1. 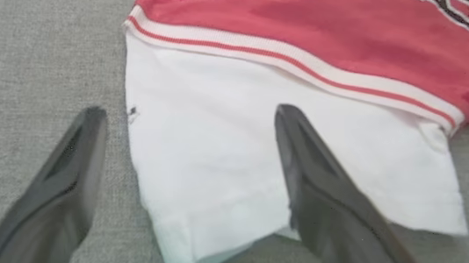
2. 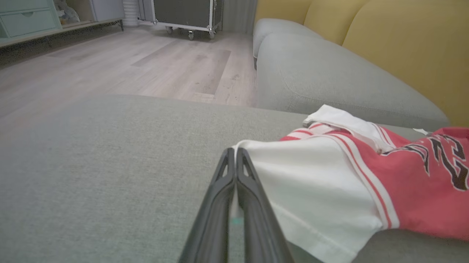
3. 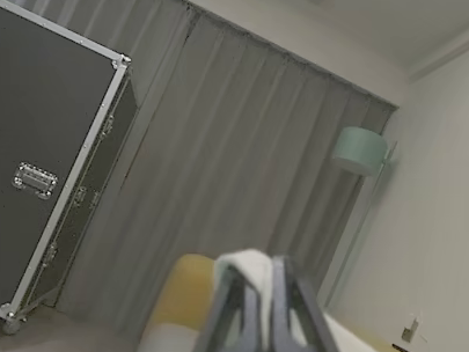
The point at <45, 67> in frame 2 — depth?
about 1178 millimetres

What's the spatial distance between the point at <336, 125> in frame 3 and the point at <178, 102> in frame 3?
about 996 millimetres

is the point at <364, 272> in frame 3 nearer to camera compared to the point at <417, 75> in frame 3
yes

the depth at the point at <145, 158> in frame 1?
about 158 millimetres

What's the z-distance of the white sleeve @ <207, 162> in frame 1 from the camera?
about 157 millimetres

